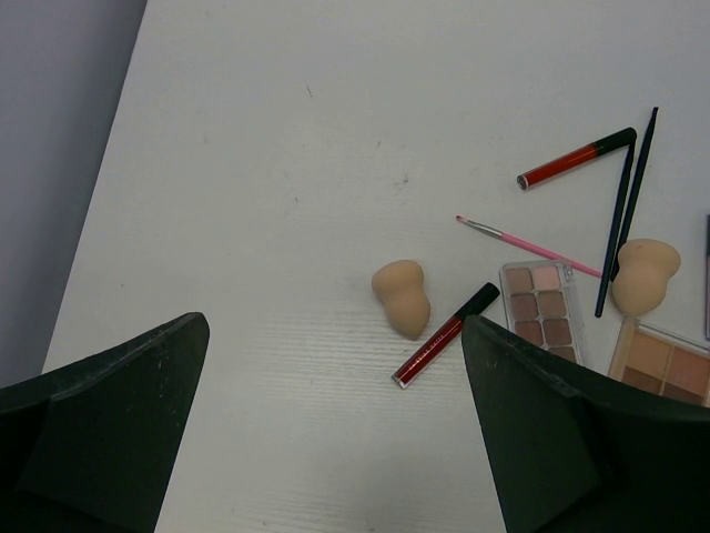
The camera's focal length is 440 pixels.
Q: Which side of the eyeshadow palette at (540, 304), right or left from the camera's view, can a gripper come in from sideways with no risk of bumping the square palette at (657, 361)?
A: Left
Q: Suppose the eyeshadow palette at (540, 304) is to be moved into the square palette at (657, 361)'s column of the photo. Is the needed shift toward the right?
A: Yes
